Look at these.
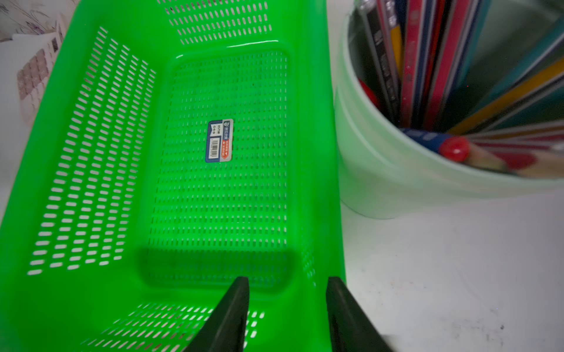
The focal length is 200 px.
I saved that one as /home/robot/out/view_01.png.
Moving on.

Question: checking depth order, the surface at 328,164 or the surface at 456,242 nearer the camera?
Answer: The surface at 328,164

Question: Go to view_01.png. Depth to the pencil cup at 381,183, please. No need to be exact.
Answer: Approx. 4 inches

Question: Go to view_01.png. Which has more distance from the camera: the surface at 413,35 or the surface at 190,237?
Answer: The surface at 190,237

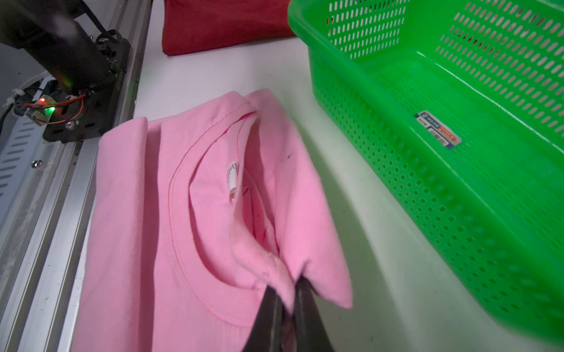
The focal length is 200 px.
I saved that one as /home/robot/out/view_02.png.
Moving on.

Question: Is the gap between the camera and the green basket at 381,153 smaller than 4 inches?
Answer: No

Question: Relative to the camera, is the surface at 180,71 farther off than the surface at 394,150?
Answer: Yes

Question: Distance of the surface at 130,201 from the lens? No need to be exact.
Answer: Approx. 7 inches

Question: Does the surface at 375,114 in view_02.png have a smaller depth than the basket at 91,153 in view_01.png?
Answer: Yes

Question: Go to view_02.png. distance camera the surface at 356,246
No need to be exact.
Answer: Approx. 7 inches

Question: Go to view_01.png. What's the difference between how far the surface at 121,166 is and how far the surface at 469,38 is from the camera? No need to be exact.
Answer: Approx. 6 inches

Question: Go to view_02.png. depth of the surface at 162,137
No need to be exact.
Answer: Approx. 9 inches

